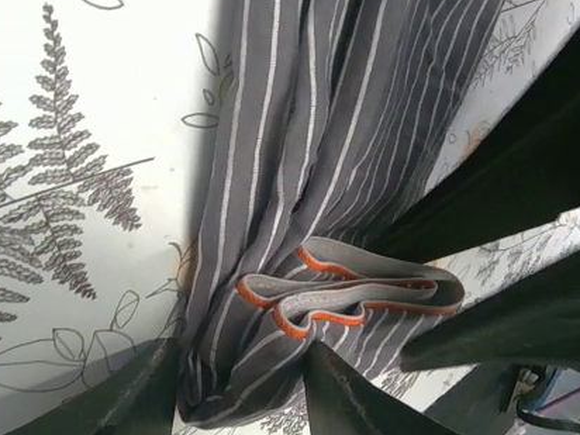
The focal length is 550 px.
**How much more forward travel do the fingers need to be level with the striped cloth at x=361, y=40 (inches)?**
2.2

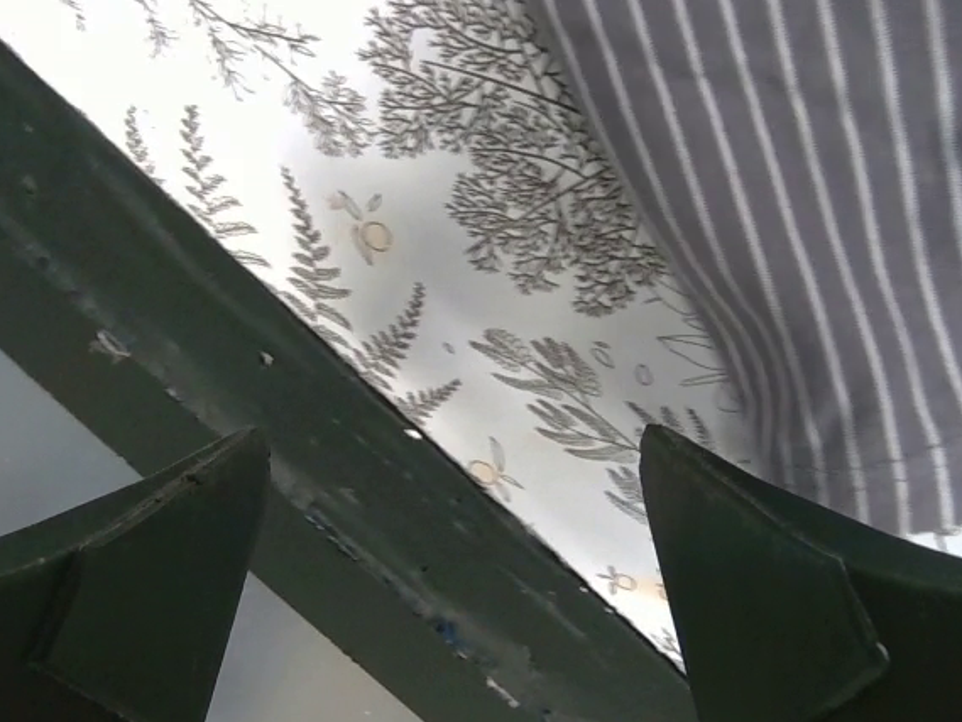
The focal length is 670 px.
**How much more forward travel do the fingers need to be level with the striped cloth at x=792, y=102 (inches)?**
1.1

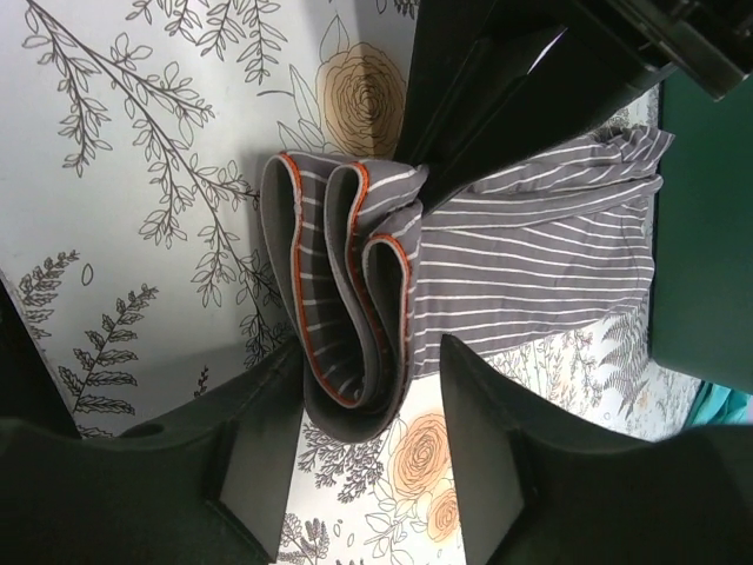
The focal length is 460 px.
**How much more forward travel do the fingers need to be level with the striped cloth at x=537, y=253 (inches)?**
2.7

